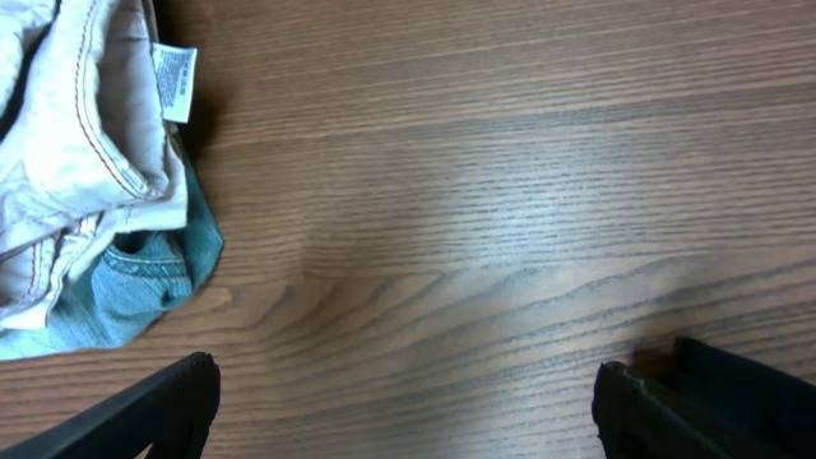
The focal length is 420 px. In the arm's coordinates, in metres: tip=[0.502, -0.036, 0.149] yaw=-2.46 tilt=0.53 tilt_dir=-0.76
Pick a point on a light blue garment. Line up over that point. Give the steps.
Light blue garment: pixel (154, 267)
Spot straight below the gripper: (427, 306)
Gap right in the picture ≈ -0.135 m
Gap up in the picture ≈ 0.022 m
Picture right, in the arm's axes = (cos(yaw), sin(yaw)) = (cos(-2.46), sin(-2.46)) = (-0.777, -0.630)
Picture up, in the arm's axes = (-sin(yaw), cos(yaw)) = (0.630, -0.777)
Move = gap right * picture right + gap up * picture up = -0.135 * (-0.777, -0.630) + 0.022 * (0.630, -0.777) = (0.119, 0.068) m
New position = tip + move = (0.502, -0.036) + (0.119, 0.068) = (0.621, 0.032) m
Length of the move = sqrt(0.119^2 + 0.068^2) = 0.137 m
Lined up to begin with (within 0.02 m)? 0.137 >= 0.02, so no
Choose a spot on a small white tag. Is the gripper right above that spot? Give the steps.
Small white tag: pixel (174, 59)
Spot straight below the gripper: (427, 306)
Gap right in the picture ≈ -0.124 m
Gap up in the picture ≈ 0.125 m
Picture right, in the arm's axes = (cos(yaw), sin(yaw)) = (cos(-2.46), sin(-2.46)) = (-0.777, -0.630)
Picture up, in the arm's axes = (-sin(yaw), cos(yaw)) = (0.630, -0.777)
Move = gap right * picture right + gap up * picture up = -0.124 * (-0.777, -0.630) + 0.125 * (0.630, -0.777) = (0.175, -0.019) m
New position = tip + move = (0.502, -0.036) + (0.175, -0.019) = (0.677, -0.055) m
Length of the move = sqrt(0.175^2 + (-0.019)^2) = 0.176 m
Lined up (within 0.02 m)? 0.176 >= 0.02, so no
